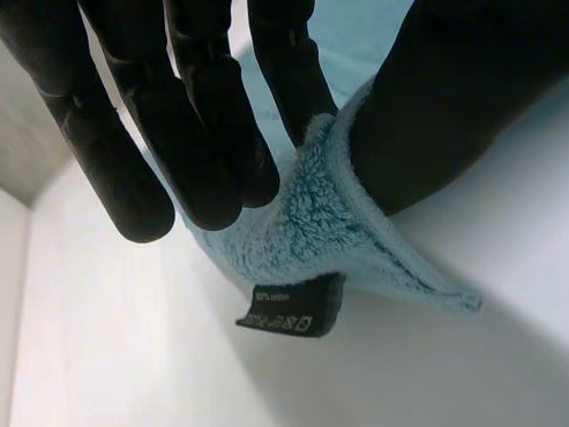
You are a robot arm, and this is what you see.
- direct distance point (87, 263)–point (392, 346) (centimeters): 33
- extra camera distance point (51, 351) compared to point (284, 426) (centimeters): 16
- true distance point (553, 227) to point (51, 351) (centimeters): 37
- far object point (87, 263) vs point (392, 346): point (87, 263)
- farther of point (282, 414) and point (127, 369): point (127, 369)
